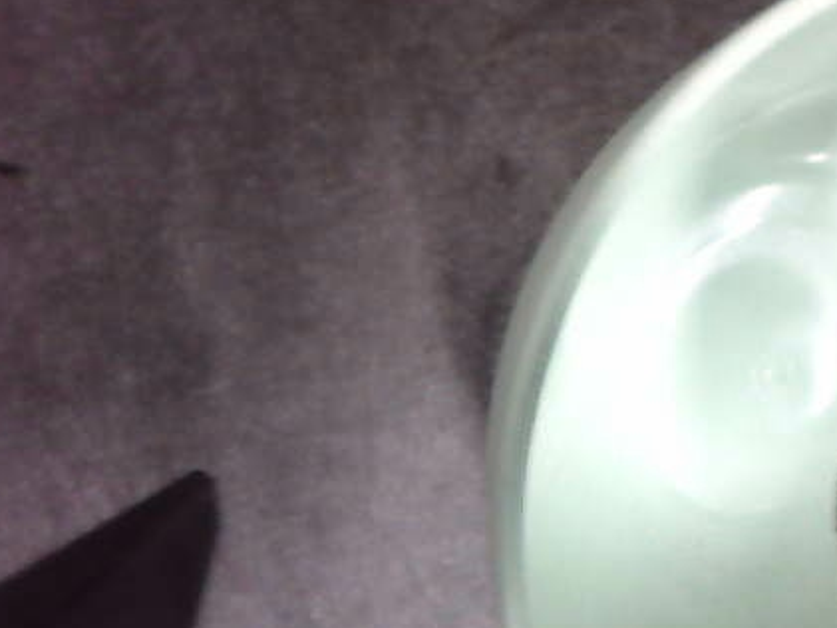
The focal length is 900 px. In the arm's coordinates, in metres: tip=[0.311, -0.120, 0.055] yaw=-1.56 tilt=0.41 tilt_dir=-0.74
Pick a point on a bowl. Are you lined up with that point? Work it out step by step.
Bowl: at (816, 336)
Where the gripper would land: (515, 467)
Gap right in the picture ≈ 0.064 m
Gap up in the picture ≈ 0.014 m
Picture right, in the arm's axes = (cos(yaw), sin(yaw)) = (cos(-1.56), sin(-1.56)) = (0.011, -1.000)
Picture up, in the arm's axes = (-sin(yaw), cos(yaw)) = (1.000, 0.011)
Move = gap right * picture right + gap up * picture up = 0.064 * (0.011, -1.000) + 0.014 * (1.000, 0.011) = (0.015, -0.064) m
New position = tip + move = (0.311, -0.120) + (0.015, -0.064) = (0.326, -0.184) m
Length of the move = sqrt(0.015^2 + (-0.064)^2) = 0.066 m
Lined up (within 0.02 m)? 0.066 >= 0.02, so no
